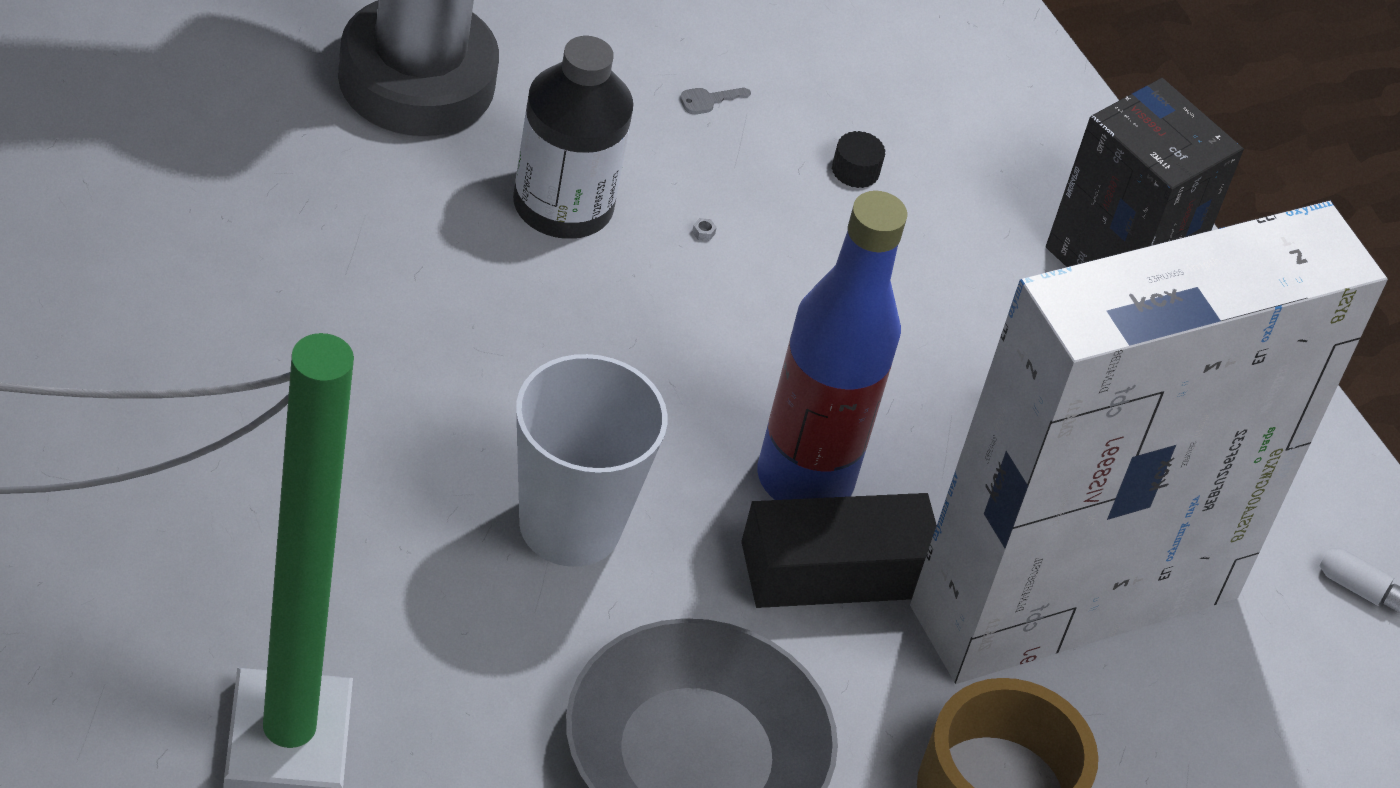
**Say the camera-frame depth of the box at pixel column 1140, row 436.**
1.69 meters.

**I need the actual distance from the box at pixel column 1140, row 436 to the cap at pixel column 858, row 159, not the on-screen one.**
0.42 meters.

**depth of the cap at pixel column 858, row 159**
2.05 meters.

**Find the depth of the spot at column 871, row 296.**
1.76 meters.

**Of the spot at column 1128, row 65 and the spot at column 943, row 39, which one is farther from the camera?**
The spot at column 1128, row 65.

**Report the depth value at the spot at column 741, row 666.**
1.79 meters.

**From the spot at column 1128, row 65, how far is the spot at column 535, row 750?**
1.80 meters.

